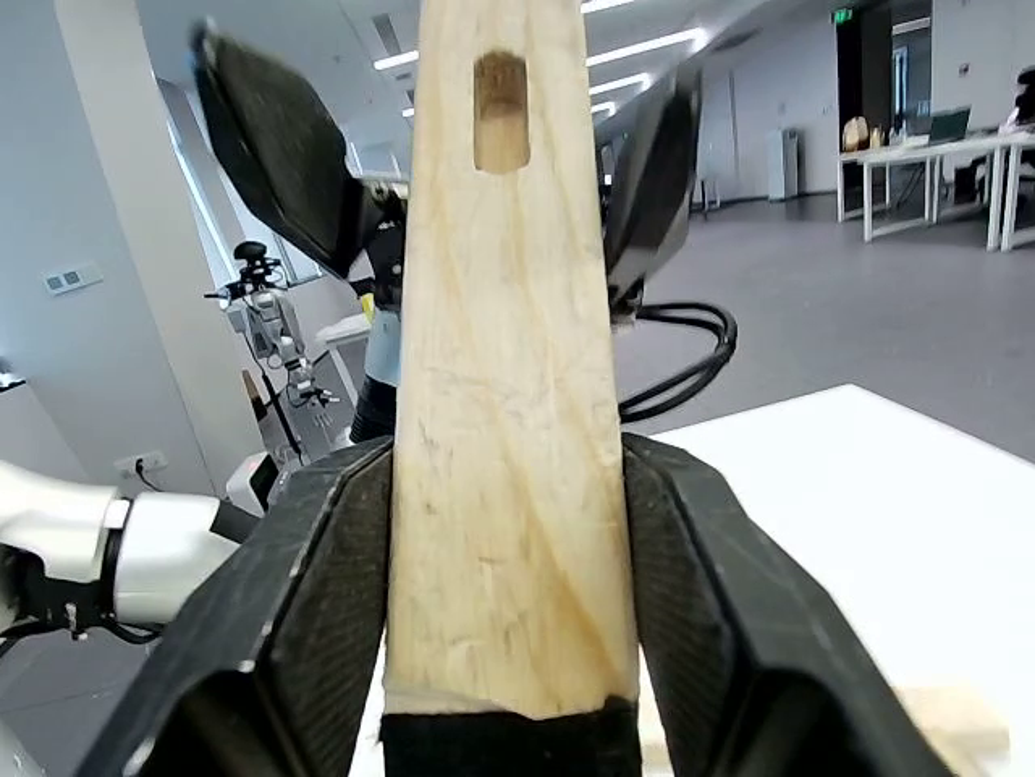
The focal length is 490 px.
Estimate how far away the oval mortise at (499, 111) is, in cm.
11.3
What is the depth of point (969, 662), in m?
0.329
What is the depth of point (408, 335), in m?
0.094
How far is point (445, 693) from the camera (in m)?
0.072
